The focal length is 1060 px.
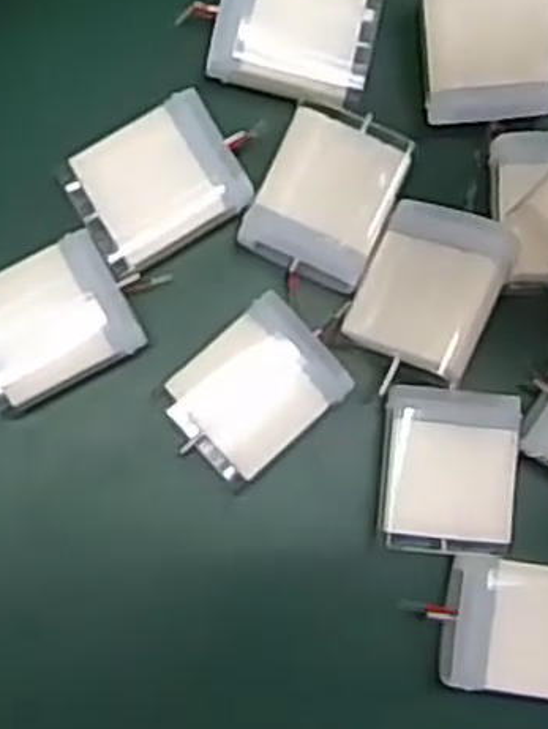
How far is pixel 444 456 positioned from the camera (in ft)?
1.09

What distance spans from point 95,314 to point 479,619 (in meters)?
0.15

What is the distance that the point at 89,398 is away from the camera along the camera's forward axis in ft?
1.12

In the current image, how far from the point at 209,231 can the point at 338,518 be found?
10.2 cm

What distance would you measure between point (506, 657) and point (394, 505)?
58 mm

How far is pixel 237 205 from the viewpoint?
1.109ft

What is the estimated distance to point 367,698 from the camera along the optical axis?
13.75 inches

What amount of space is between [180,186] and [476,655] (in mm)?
172

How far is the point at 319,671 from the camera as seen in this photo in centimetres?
35.0

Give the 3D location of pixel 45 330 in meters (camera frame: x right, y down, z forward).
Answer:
(-0.071, -0.010, 0.328)

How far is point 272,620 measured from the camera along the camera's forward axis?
1.146 ft

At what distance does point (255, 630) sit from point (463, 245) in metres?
0.14

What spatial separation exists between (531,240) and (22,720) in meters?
0.22

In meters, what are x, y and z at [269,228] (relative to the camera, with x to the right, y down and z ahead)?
(-0.002, -0.043, 0.339)

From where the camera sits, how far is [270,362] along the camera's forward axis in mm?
329

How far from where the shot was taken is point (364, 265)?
339mm

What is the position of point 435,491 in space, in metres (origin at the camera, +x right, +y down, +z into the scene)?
(0.050, 0.040, 0.330)

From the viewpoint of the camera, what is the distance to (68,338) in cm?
32.8
